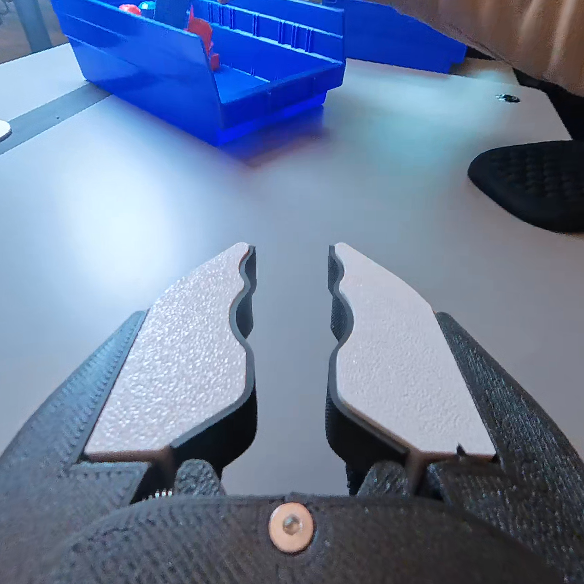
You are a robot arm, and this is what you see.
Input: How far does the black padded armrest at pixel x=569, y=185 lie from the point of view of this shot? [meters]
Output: 0.33
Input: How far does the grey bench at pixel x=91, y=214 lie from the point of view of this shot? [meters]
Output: 0.29
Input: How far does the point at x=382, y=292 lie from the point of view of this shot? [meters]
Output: 0.10
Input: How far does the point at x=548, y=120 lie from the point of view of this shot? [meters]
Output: 0.50
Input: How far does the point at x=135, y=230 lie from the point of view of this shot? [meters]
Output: 0.28
